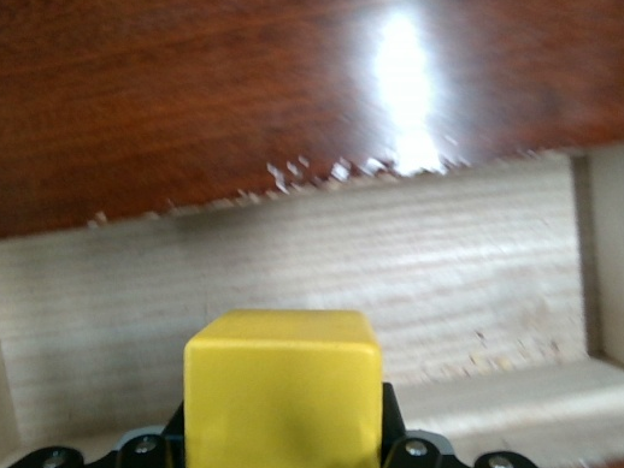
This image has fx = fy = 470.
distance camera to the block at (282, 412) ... 11.4 centimetres.
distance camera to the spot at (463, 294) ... 23.7 centimetres.
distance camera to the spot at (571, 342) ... 24.0 centimetres.
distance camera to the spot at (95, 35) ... 14.2 centimetres.
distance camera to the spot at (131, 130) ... 14.3 centimetres.
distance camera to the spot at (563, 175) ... 23.3 centimetres.
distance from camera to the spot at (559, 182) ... 23.3 centimetres.
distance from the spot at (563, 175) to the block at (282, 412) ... 19.5 centimetres.
